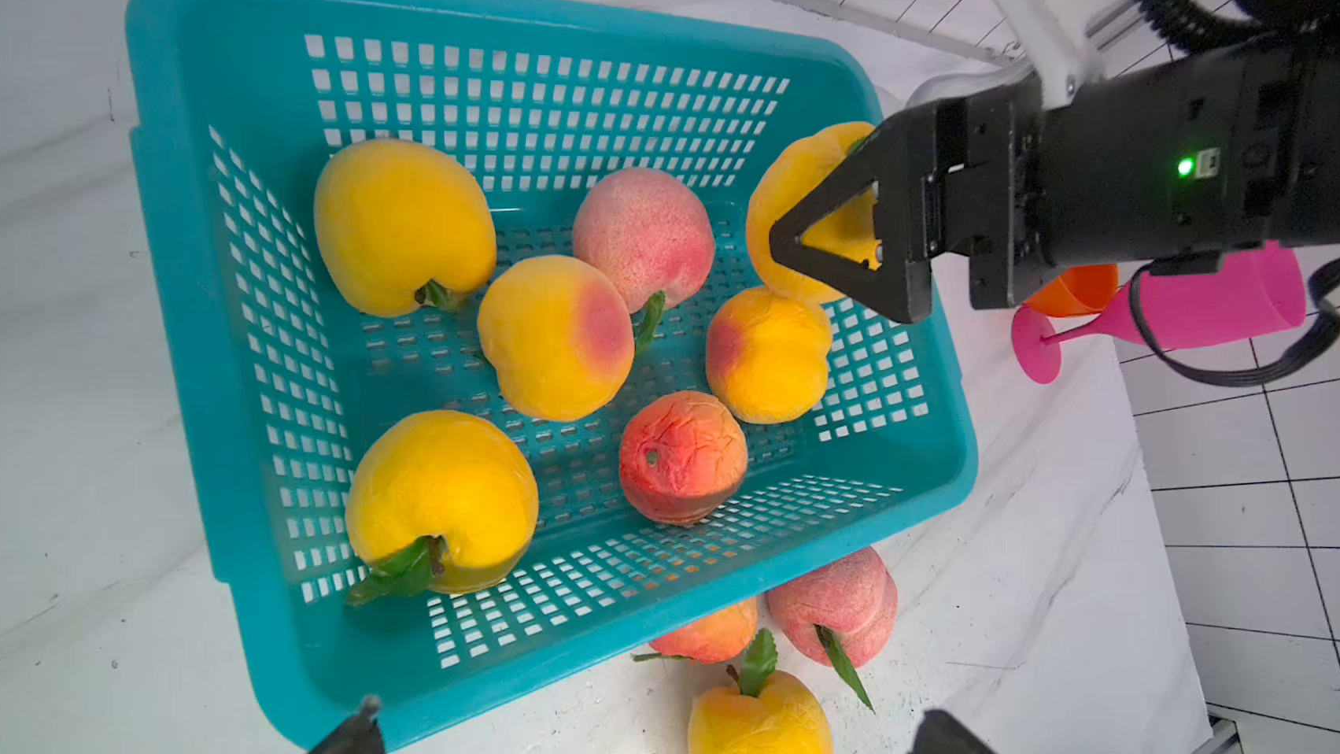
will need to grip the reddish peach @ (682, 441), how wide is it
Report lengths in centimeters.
Maybe 6.9 cm.
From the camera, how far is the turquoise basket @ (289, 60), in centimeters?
Close to 21.2 cm.
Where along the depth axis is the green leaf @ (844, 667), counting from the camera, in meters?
That's 0.294 m.
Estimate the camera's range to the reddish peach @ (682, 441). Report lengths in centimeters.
Roughly 26.6 cm from the viewpoint.
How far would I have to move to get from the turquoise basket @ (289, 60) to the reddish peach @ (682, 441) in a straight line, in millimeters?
They're about 224 mm apart.
